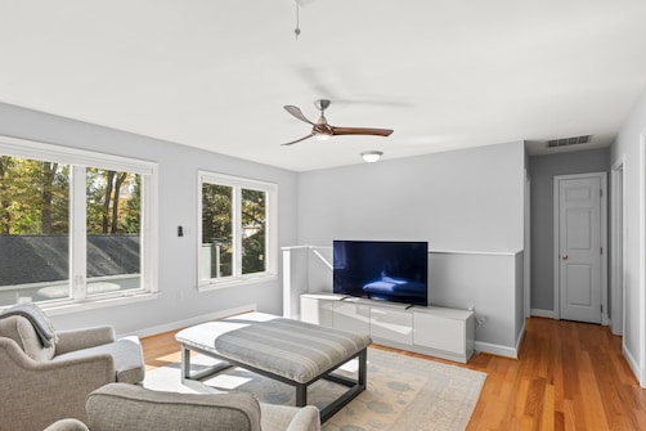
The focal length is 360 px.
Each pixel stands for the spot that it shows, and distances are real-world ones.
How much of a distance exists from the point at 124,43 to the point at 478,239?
4221 millimetres

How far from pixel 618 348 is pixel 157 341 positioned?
5301 millimetres

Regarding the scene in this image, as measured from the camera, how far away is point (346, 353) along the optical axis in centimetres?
275

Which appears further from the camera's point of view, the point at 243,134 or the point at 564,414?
the point at 243,134

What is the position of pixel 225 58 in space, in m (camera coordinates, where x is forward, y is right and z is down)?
(2.46, -0.65, -1.04)

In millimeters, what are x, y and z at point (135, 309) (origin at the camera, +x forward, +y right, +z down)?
(4214, -2251, 1134)

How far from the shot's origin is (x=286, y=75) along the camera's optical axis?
270 centimetres

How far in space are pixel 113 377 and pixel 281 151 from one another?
3.51m

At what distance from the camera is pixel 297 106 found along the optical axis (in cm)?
329

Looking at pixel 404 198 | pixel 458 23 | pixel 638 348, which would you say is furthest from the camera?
pixel 404 198

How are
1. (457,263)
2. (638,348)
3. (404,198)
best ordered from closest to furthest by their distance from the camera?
(638,348) → (457,263) → (404,198)

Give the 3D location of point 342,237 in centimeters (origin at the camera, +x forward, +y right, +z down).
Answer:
(589, 32, 37)

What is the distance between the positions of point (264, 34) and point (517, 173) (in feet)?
11.6

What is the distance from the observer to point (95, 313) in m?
3.84

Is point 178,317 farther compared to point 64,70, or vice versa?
point 178,317

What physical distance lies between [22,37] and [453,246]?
4.67 meters

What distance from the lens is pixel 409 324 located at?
4089 mm

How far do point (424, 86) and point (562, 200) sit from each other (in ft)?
12.7

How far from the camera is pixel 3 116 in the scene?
326cm

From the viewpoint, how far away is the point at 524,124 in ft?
12.7

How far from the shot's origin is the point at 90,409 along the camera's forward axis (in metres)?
1.09

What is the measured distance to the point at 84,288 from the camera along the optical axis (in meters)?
3.80
